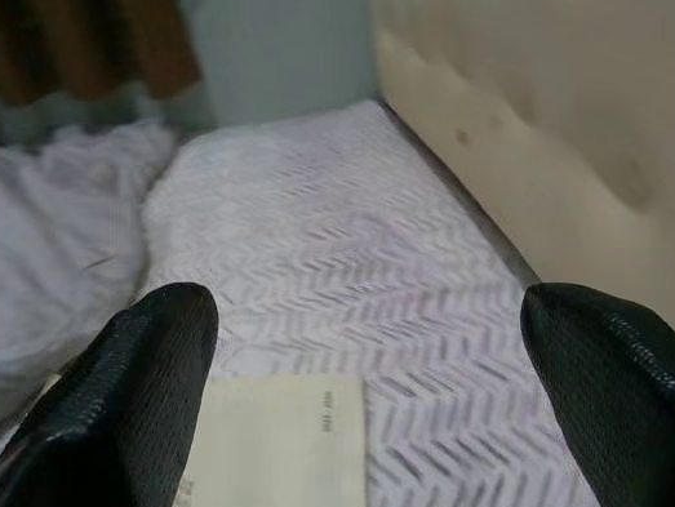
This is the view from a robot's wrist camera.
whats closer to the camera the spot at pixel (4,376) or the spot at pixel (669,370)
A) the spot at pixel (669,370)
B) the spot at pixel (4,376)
A) the spot at pixel (669,370)
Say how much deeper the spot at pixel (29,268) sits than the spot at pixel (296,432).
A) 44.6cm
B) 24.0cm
B) 24.0cm
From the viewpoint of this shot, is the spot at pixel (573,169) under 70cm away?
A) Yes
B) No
A) Yes
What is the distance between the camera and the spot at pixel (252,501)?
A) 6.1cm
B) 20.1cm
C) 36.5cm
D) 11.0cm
C) 36.5cm
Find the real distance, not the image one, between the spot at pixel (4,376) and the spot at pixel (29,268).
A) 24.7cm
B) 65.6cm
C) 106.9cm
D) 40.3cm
A) 24.7cm
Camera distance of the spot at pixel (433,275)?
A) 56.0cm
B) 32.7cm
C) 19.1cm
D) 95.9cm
A) 56.0cm
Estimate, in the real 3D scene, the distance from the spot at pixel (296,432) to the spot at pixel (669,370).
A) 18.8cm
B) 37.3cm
B) 37.3cm
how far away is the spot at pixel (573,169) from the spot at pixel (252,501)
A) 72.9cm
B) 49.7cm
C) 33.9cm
C) 33.9cm
